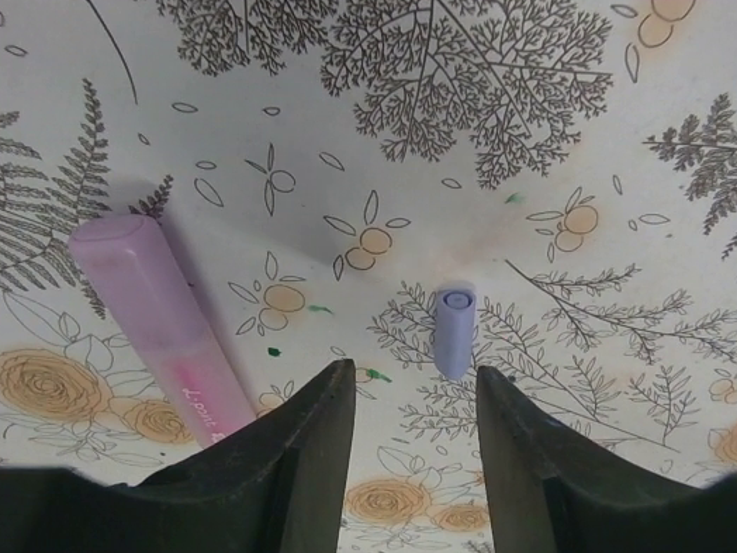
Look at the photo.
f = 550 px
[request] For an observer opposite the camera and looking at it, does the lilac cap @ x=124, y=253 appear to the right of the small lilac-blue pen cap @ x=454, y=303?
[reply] yes
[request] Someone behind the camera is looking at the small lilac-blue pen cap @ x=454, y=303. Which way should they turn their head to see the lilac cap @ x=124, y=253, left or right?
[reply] left
